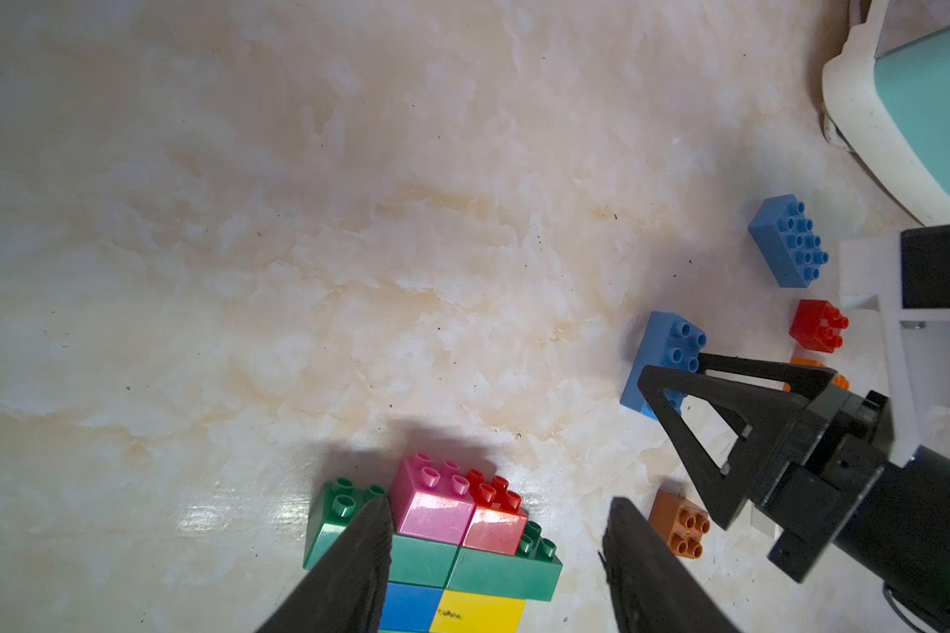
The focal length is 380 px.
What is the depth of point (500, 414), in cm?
21.4
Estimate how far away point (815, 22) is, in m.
0.306
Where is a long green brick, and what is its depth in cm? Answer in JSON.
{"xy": [521, 574], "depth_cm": 18.9}
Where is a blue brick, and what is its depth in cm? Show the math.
Location: (790, 248)
Edges: (767, 199), (811, 282)
Span in the image = √((811 − 767)² + (282 − 199)²) = 94 px
Actual span ≈ 6.9 cm
Distance from the camera = focal length × actual span / span in the image = 380 × 6.9 / 94 = 27.9 cm
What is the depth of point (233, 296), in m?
0.159
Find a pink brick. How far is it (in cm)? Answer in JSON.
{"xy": [431, 500], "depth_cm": 16.7}
